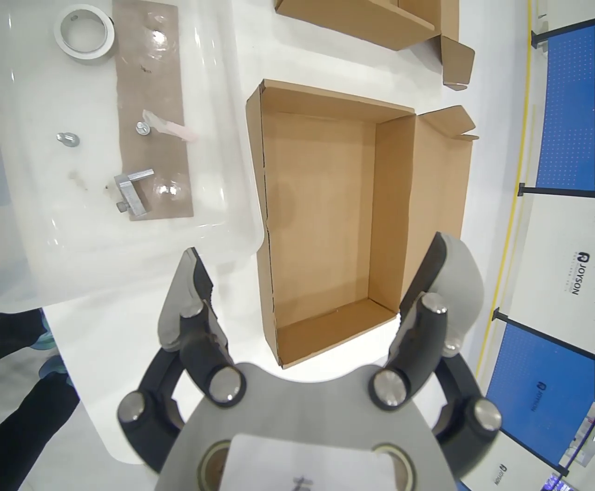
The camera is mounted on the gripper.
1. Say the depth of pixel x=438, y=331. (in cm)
7.2
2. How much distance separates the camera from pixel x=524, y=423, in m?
2.288
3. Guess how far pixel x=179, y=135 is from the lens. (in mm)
232
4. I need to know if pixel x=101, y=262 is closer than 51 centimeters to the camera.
yes
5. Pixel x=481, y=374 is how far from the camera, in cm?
281.2
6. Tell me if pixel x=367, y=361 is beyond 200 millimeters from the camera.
yes
